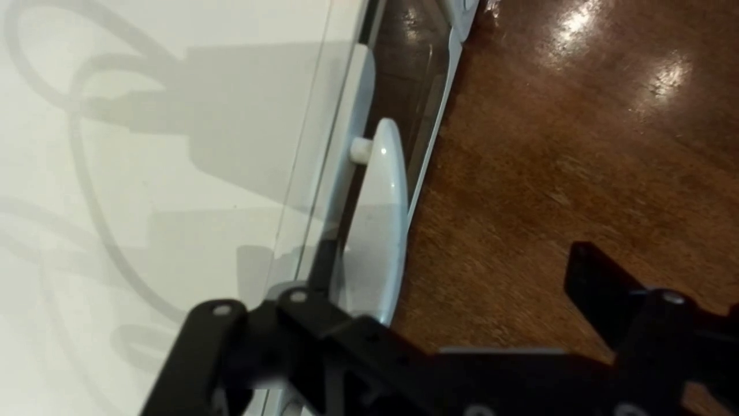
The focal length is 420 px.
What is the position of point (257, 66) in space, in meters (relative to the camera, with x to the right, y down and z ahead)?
(-0.043, -0.054, 0.159)

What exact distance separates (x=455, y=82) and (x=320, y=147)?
21.2cm

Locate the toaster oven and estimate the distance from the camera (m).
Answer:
(243, 22), 0.158 m

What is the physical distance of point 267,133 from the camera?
0.530ft

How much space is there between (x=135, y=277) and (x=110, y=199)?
0.037 metres

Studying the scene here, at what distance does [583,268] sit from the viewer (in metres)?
0.148

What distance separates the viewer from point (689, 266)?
0.990ft

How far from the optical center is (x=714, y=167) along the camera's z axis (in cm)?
29.0

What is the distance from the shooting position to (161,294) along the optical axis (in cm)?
19.2

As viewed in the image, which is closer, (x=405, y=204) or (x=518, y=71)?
(x=405, y=204)

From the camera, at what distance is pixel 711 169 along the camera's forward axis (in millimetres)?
290

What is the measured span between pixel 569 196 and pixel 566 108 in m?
0.065

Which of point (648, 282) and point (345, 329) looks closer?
point (345, 329)

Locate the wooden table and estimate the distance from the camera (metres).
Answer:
(549,173), 0.322 metres

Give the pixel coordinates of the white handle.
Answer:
(374, 230)

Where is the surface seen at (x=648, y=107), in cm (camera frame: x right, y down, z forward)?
(19.3, -7.1, 29.7)

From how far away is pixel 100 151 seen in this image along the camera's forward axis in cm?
18.9

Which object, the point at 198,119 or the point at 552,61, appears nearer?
the point at 198,119

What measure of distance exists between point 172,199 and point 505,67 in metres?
0.255

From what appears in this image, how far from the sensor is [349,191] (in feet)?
0.551
